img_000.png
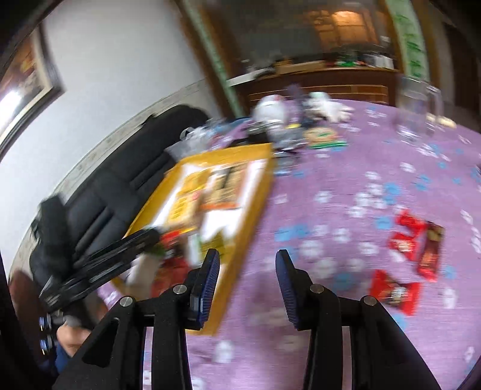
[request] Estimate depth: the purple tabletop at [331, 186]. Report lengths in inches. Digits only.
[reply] 10.2
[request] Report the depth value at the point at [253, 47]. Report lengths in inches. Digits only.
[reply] 41.5
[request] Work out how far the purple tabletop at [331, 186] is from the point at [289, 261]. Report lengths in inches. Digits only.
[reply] 8.0
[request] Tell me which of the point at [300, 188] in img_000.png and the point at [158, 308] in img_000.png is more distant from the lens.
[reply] point at [300, 188] in img_000.png
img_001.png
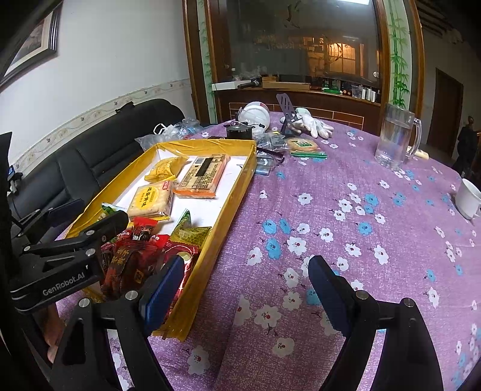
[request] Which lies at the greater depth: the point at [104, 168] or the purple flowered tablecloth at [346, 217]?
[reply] point at [104, 168]
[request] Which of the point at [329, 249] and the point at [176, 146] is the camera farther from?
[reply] point at [176, 146]
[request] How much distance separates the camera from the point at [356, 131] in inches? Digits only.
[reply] 18.6
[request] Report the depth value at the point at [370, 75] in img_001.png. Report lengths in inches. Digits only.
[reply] 30.0
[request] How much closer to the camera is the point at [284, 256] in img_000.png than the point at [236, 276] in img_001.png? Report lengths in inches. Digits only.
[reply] 2.8
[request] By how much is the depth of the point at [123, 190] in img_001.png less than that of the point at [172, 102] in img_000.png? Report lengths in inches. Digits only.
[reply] 41.6
